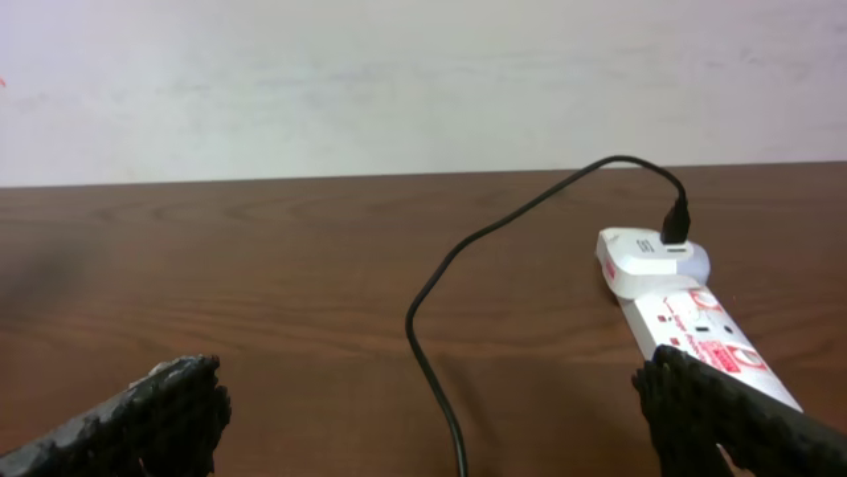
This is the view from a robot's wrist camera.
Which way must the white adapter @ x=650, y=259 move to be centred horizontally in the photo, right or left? left
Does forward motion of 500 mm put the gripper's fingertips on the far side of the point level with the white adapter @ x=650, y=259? yep
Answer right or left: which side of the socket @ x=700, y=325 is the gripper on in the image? left
